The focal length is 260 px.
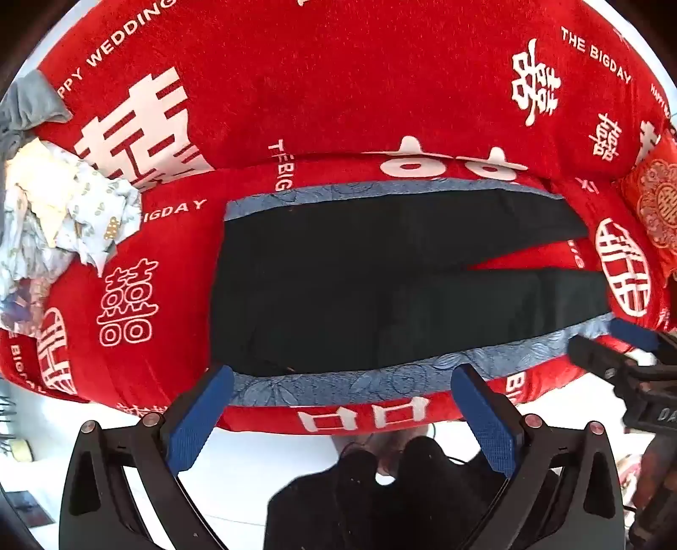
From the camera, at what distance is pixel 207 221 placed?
0.478m

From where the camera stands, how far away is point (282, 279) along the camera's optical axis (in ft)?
1.294

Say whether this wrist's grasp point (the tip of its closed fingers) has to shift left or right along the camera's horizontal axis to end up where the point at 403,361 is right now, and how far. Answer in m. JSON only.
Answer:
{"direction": "right", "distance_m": 0.088}

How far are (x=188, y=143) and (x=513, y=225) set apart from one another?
2.240 ft

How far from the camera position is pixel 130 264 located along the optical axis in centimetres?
42.7

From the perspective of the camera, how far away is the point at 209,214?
0.486 m

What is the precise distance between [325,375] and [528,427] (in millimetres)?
301

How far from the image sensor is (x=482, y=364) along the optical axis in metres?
0.341

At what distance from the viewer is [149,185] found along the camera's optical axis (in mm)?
499

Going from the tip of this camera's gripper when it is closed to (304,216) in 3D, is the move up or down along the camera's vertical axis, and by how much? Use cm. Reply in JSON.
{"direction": "up", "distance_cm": 15.4}

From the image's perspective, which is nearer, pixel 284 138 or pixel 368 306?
pixel 368 306

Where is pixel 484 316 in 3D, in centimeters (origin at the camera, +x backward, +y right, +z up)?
(-35.8, 22.2, -4.5)

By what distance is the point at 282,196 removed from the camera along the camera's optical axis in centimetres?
44.9

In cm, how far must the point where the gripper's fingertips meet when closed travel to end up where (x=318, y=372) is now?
22.9

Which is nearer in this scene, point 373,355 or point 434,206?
point 373,355

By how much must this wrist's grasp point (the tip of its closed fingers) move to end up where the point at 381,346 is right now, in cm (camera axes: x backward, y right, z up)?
(-22.1, 5.6, -4.7)

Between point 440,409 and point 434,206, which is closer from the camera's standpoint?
point 440,409

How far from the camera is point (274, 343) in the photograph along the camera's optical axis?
35.8 centimetres

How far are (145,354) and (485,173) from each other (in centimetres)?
79.0

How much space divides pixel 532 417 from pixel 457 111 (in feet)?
1.739

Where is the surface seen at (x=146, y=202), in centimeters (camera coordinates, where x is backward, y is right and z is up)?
(-49.3, -48.3, 21.1)

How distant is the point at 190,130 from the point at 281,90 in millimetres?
211

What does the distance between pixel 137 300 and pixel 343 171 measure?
487mm

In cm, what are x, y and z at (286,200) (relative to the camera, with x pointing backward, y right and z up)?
(-44.4, -9.7, 15.6)

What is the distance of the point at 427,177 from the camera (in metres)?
0.473
